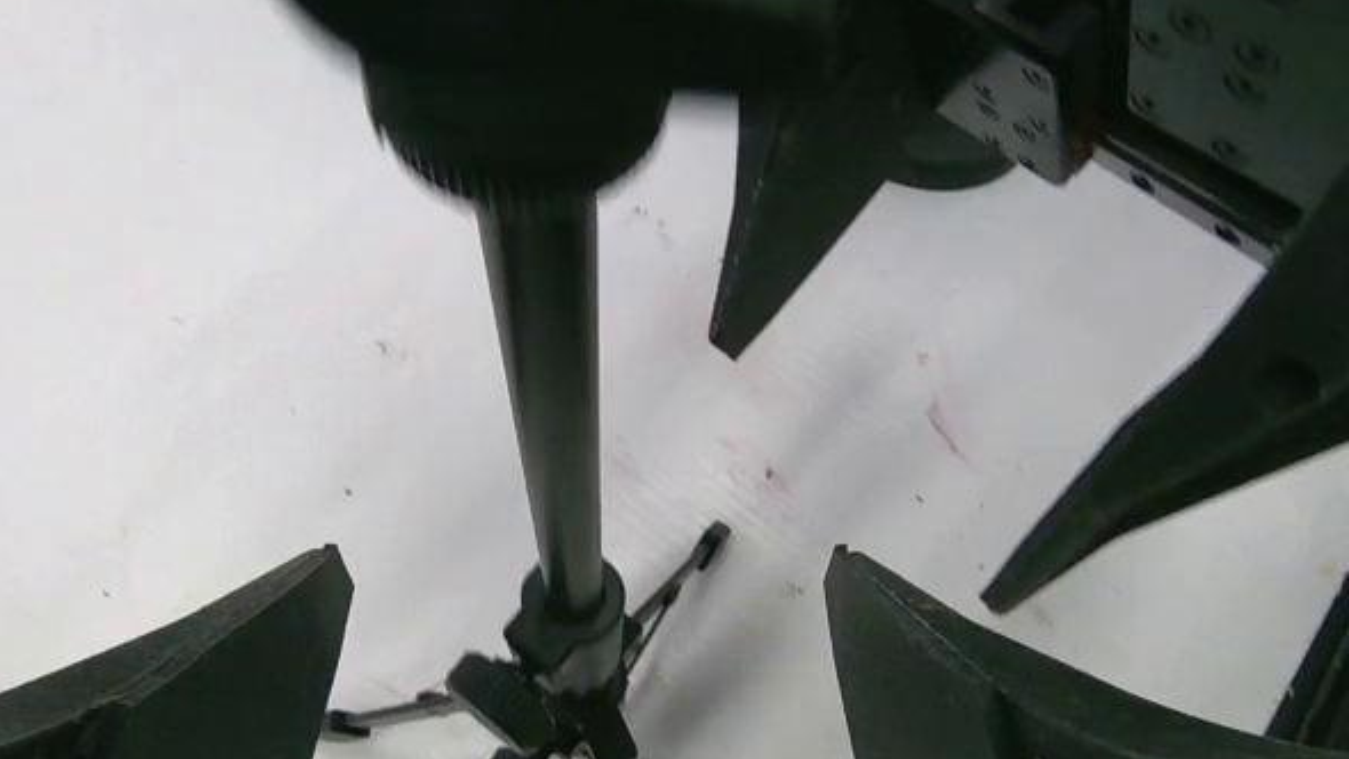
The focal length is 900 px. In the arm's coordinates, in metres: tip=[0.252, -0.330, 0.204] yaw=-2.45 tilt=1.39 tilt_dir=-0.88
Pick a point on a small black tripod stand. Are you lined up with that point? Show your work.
Small black tripod stand: at (508, 691)
Going straight down, the gripper lands at: (585, 576)
Error right in the picture ≈ -0.014 m
Error up in the picture ≈ -0.015 m
Picture right, in the arm's axes = (cos(yaw), sin(yaw)) = (cos(-2.45), sin(-2.45)) = (-0.770, -0.638)
Picture up, in the arm's axes = (-sin(yaw), cos(yaw)) = (0.638, -0.770)
Move = error right · picture right + error up · picture up = -0.014 · (-0.770, -0.638) + (-0.015) · (0.638, -0.770) = (0.001, 0.020) m
Goal = tip + move = (0.252, -0.330) + (0.001, 0.020) = (0.253, -0.310) m
Distance to move = √(0.001² + 0.020²) = 0.02002 m
Lined up (within 0.02 m)? 0.02002 ≥ 0.02, so no
